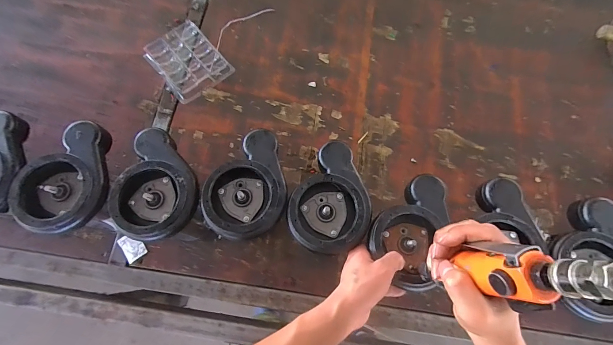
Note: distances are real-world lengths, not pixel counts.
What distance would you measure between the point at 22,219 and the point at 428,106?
784mm

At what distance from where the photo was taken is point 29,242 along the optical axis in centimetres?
58.1

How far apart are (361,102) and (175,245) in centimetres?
51.2

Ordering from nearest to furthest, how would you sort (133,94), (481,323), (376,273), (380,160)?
(481,323) → (376,273) → (380,160) → (133,94)

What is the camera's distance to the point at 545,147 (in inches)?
26.24

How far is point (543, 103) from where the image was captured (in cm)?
67.8

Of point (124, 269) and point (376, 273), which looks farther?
point (124, 269)

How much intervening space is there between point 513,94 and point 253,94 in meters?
0.627

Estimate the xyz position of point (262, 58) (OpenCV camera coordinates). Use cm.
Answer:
(-10.9, -28.2, 72.1)

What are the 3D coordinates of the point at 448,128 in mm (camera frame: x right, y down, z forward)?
(336, -102, 688)

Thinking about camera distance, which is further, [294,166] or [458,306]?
[294,166]

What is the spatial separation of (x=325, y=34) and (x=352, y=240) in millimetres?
557

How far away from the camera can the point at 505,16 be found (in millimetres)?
783

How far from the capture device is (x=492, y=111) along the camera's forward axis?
706mm

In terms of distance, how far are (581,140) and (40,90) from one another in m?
1.416

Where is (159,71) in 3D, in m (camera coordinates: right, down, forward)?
(-0.344, -0.236, 0.684)

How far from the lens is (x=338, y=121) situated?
67.9cm

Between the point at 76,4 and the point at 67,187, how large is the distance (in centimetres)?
64.7

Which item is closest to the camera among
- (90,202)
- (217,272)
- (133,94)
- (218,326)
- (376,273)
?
(376,273)

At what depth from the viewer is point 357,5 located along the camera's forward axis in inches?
30.52

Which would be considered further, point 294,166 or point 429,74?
point 429,74

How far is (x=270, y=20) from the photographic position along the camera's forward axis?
0.762 metres

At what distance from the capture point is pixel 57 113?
0.689m
